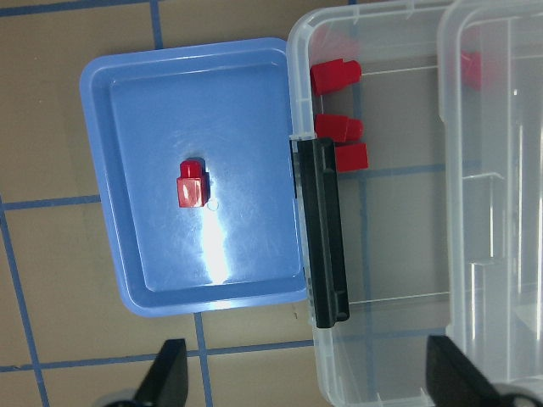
For this image, determine the depth of point (x=274, y=77). Answer: 495mm
Please tell me the depth of point (x=372, y=314) as seen from the camera. Answer: 560mm
Please verify whether the lens is less than 1000mm from point (x=259, y=347). Write 1 for yes and 0 for no. Answer: 1
Distance of point (x=376, y=325) relative to point (x=274, y=77)? Answer: 370mm
Distance, point (x=372, y=314) to point (x=259, y=347)? Answer: 168mm
How far away does point (x=376, y=325) sit from the point where this was shot? Answer: 564mm
How much distance lies between point (x=139, y=208) and point (x=110, y=133), point to point? Answer: 102mm
